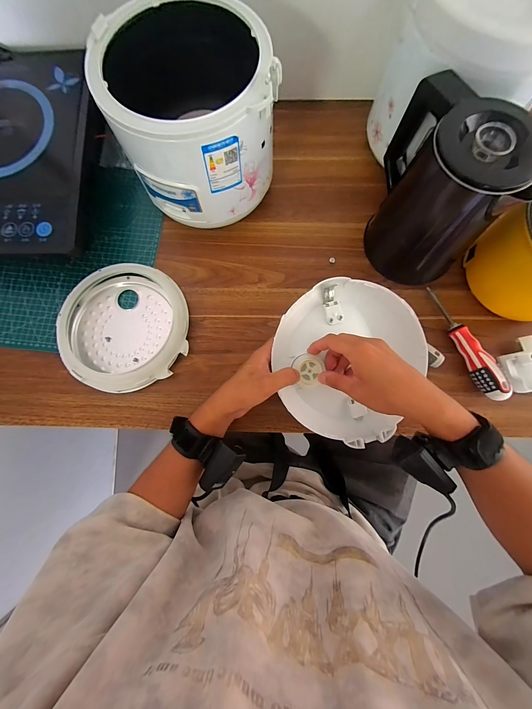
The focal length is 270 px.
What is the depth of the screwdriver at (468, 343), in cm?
38.8
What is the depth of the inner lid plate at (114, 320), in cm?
40.8
